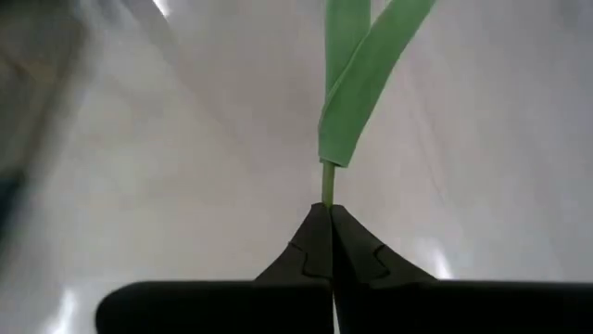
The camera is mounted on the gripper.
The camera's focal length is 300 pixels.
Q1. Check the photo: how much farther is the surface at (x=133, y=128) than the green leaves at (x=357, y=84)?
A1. 0.175 m

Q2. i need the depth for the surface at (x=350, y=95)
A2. 0.107 m

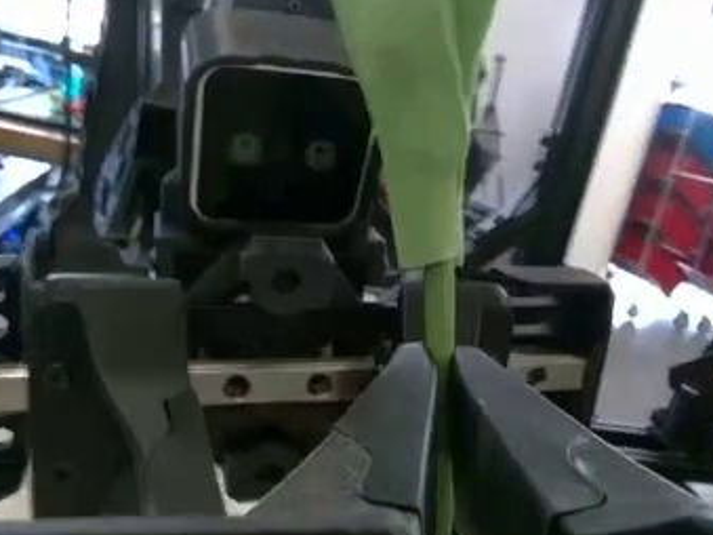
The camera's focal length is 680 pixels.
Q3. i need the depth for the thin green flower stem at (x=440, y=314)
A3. 0.101 m

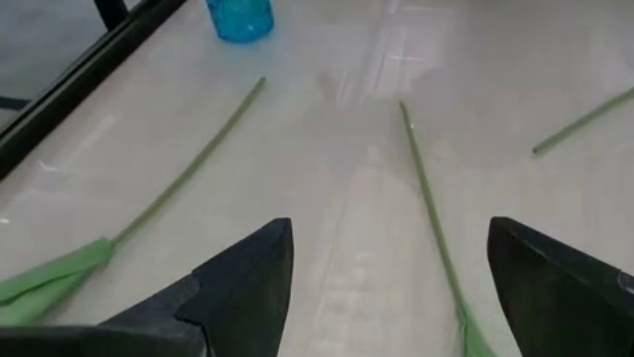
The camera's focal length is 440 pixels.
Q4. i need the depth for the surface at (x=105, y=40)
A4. 0.451 m

